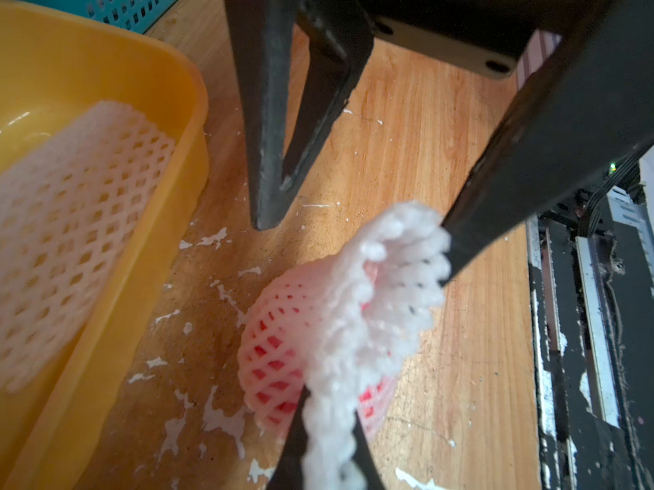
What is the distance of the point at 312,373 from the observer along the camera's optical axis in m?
0.08

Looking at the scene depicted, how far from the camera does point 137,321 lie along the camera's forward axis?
16.9cm

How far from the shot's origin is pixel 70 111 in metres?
0.22

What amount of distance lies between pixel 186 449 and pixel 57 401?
0.272 feet

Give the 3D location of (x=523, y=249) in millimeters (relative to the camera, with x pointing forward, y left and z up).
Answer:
(273, -195, -4)

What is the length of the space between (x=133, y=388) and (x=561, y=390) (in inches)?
11.84

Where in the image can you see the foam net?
(377, 297)

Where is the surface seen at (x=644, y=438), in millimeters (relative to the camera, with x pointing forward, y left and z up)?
(194, -221, -126)

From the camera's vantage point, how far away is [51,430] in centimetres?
11.0

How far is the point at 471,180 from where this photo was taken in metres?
0.08

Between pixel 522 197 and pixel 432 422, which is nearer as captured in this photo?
pixel 522 197

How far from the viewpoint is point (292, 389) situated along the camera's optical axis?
10.2 centimetres

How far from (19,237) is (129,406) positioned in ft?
0.40

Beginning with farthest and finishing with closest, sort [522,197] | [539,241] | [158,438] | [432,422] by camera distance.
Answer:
[539,241] > [432,422] > [158,438] > [522,197]

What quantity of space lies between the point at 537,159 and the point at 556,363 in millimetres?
232

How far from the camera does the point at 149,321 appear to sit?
7.51 inches

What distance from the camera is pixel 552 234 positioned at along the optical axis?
0.28 meters

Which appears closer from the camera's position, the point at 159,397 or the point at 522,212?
the point at 522,212
